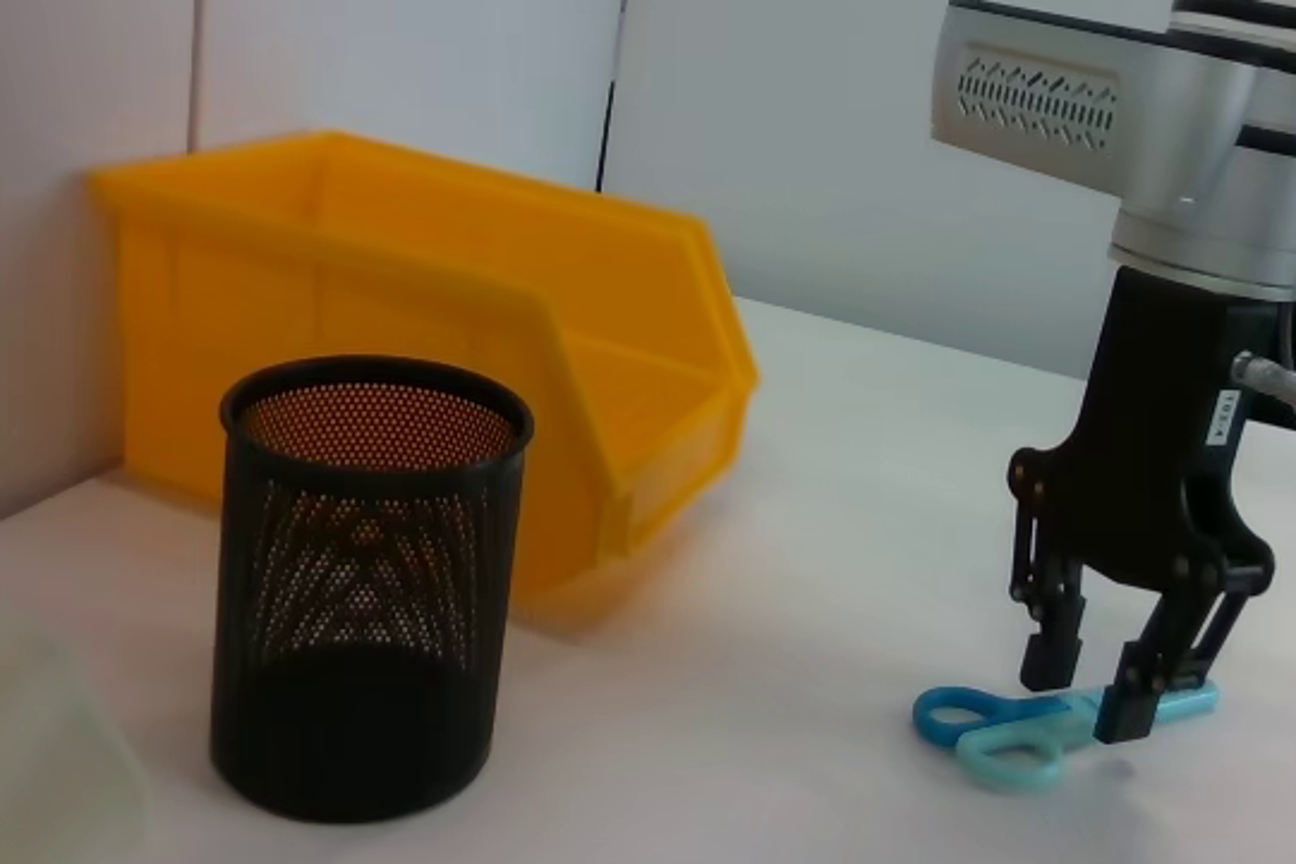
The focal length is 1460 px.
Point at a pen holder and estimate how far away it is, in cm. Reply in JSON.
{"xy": [365, 575], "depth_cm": 37.1}
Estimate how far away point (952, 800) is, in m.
0.441
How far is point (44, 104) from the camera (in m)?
0.497
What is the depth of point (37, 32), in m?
0.486
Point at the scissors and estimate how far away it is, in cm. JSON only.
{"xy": [1016, 723], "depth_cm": 47.1}
